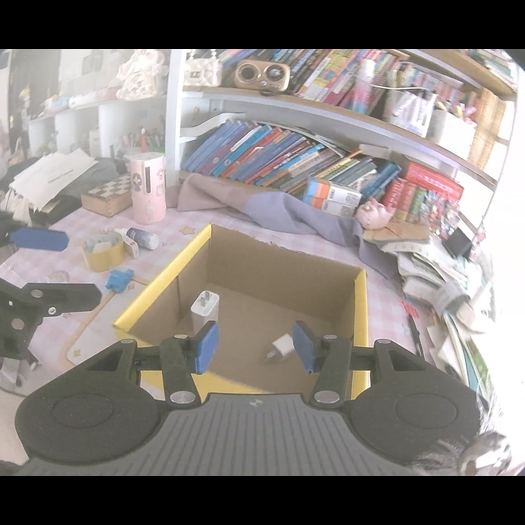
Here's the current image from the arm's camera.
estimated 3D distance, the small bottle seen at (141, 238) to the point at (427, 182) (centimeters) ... 76.4
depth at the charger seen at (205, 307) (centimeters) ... 31.9
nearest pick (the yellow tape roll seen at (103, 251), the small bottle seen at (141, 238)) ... yellow tape roll
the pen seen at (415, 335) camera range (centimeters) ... 37.6
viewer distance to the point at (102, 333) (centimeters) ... 30.8
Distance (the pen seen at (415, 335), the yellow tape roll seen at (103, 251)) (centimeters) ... 59.9
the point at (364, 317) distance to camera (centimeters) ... 25.1
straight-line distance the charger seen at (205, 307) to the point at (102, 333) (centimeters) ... 17.0
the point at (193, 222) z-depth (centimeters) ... 58.1
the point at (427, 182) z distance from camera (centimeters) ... 55.3
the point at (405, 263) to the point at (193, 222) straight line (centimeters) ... 50.5
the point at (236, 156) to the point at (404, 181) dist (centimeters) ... 50.2
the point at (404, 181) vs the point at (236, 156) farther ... point at (236, 156)
